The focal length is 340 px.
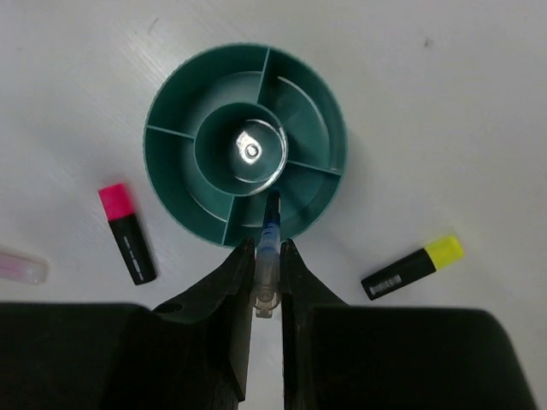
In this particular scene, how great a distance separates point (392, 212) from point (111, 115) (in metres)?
0.30

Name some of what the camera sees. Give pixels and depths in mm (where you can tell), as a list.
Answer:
- blue pen (269, 243)
- teal organizer (245, 145): 285 mm

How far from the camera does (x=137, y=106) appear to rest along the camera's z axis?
33.0cm

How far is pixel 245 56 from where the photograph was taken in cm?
26.0

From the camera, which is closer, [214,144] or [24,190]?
[214,144]

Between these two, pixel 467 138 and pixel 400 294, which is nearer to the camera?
pixel 467 138

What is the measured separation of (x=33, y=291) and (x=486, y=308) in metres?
0.49

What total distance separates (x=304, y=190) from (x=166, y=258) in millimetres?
171

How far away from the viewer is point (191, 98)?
0.28m

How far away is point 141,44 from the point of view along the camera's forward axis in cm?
32.3

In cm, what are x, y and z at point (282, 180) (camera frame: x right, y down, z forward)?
(0.1, -1.9, 29.1)

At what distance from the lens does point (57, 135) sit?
0.33m

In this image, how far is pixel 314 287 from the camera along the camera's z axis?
0.09 m

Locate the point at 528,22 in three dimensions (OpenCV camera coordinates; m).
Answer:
(0.239, -0.174, 0.321)

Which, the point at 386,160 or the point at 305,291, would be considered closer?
the point at 305,291

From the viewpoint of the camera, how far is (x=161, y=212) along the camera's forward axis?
1.132 feet

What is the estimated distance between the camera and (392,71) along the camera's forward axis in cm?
32.7

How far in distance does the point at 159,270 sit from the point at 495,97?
385 mm
